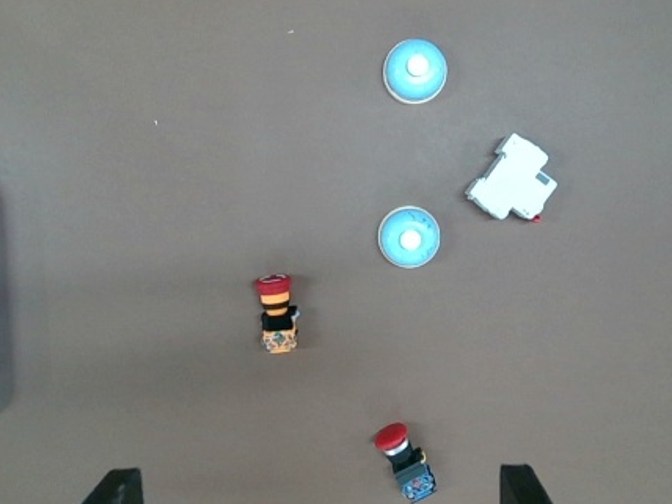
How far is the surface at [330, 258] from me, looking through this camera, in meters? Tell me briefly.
Roughly 0.644 metres from the viewpoint.

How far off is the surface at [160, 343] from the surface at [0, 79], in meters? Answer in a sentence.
They're about 0.320 metres apart.

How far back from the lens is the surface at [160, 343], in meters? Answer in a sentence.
Its depth is about 0.662 metres.

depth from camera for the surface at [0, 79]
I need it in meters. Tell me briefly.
Approximately 0.641 metres.

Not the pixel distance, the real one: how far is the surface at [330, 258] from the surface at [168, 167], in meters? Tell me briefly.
~0.194 metres

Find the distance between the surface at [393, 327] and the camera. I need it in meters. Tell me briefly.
Depth: 0.648 metres.

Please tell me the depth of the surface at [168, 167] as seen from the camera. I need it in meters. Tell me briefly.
Roughly 0.642 metres from the viewpoint.

